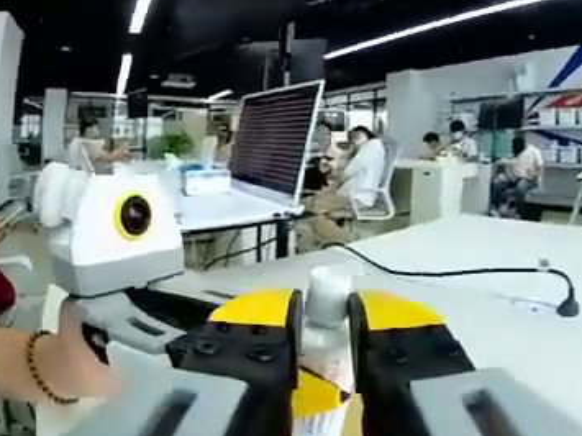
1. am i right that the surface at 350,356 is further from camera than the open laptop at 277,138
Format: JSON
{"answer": false}
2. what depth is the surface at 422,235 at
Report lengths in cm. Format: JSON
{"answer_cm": 88.8}
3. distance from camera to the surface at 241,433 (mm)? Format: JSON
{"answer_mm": 55}
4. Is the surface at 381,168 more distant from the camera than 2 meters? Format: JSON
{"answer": true}
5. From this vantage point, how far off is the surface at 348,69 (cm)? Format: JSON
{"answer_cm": 558.1}
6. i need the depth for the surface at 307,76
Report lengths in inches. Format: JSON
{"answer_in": 76.1}
